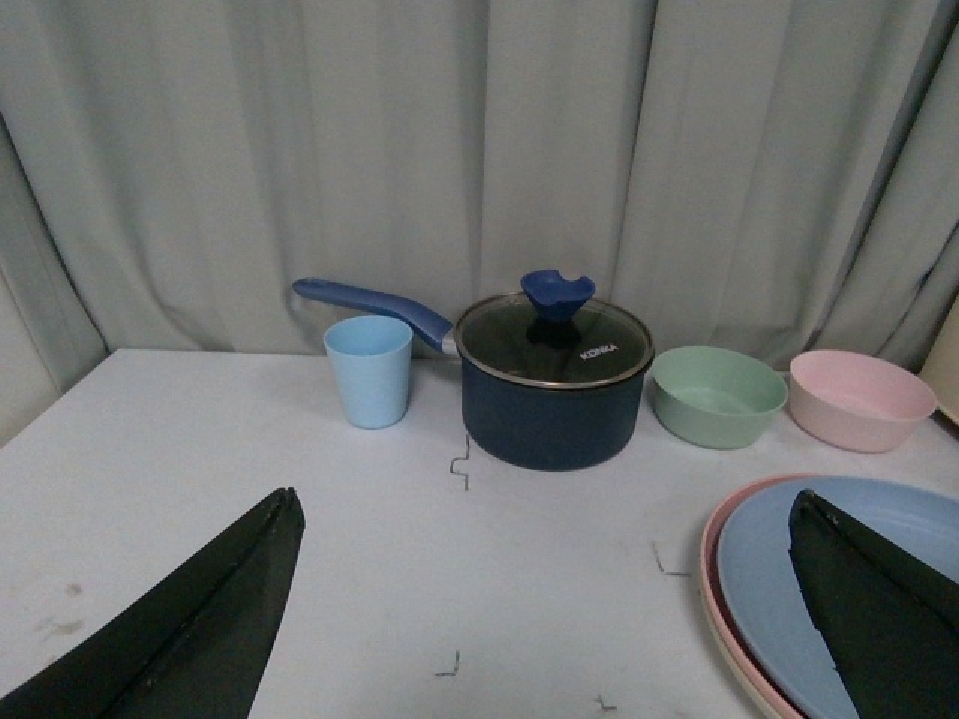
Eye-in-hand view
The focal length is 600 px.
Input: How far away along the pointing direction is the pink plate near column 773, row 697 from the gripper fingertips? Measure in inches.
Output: In the pointing direction, the distance still to close between the jaws and the pink plate near column 773, row 697 is 4.1 in.
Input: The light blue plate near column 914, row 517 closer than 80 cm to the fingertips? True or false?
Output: True.
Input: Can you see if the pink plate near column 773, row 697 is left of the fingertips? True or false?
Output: False.
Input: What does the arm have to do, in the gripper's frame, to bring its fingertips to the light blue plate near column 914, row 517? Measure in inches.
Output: Using the gripper's own axes, the move from the fingertips to the light blue plate near column 914, row 517 is 11.8 in right, 9.1 in down and 9.1 in forward.
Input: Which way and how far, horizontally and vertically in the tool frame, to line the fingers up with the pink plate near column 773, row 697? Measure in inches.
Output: In the gripper's frame, pointing the fingers straight at the pink plate near column 773, row 697 calls for a shift of 5.7 in right and 9.2 in down.
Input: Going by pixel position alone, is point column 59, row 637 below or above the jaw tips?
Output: Point column 59, row 637 appears below the jaw tips in the picture.
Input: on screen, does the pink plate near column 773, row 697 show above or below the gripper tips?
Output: In the shot, the pink plate near column 773, row 697 is below the gripper tips.
